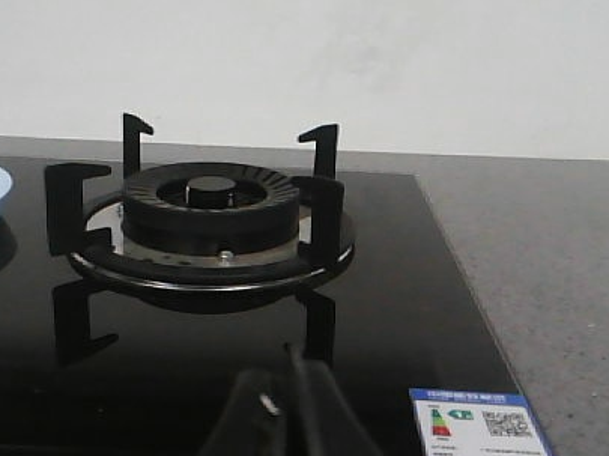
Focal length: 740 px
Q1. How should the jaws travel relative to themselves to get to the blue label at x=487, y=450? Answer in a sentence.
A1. The move is 7.4 cm to the right, 9.9 cm down and 12.4 cm forward.

